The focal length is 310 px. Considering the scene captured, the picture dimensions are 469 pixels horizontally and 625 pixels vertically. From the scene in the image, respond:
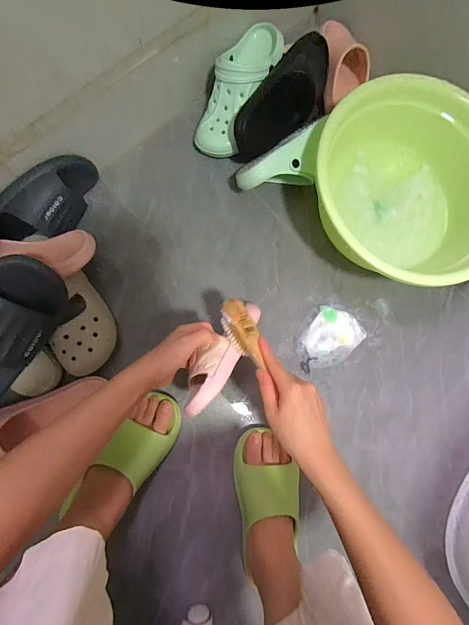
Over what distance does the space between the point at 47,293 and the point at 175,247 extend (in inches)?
9.23

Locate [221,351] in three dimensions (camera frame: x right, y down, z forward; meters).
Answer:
(-0.018, 0.057, 0.442)

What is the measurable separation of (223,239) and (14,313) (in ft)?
1.187

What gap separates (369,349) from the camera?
60.7 centimetres

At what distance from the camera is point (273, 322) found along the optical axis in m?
0.588

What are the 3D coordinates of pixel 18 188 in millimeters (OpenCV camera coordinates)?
(-325, -186, 459)

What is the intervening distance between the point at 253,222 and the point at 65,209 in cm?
33.4

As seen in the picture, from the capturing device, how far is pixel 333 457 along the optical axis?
0.351 metres

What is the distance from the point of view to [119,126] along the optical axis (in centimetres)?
51.7

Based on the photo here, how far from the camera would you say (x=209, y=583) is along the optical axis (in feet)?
1.725

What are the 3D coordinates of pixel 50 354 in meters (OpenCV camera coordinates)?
(-0.300, 0.069, 0.497)

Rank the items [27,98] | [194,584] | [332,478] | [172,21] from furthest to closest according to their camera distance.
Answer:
[194,584] → [172,21] → [27,98] → [332,478]

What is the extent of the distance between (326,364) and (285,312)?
0.414 ft

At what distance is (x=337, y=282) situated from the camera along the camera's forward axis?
0.620 meters

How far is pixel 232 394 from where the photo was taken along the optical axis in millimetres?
565

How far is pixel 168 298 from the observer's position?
1.875 feet

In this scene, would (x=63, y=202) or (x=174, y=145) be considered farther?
(x=174, y=145)

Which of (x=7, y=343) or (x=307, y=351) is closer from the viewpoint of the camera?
(x=7, y=343)

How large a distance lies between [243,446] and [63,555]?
352mm

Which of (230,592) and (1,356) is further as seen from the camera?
(230,592)

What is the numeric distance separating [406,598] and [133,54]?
0.725 meters

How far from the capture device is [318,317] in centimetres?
58.7

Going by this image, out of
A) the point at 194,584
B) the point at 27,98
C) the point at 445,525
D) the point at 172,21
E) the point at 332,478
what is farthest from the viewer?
the point at 445,525
